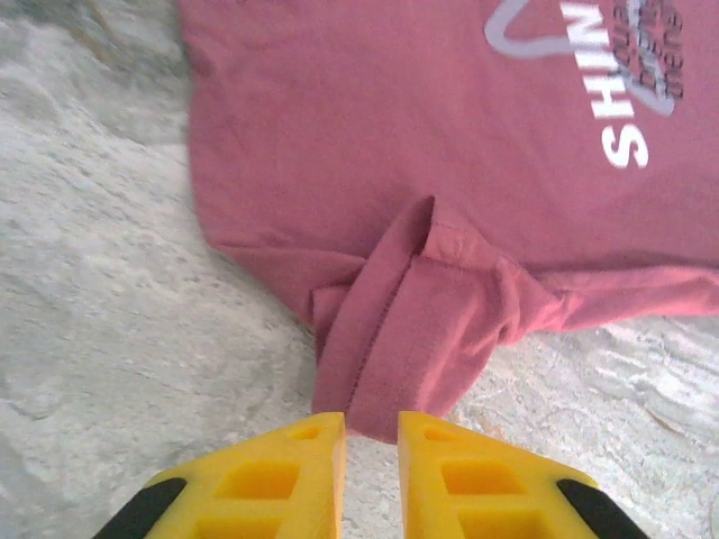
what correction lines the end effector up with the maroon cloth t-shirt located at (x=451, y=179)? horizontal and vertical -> 4.1 cm to the right, 1.6 cm up
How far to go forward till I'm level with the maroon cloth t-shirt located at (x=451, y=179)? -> 15.6 cm
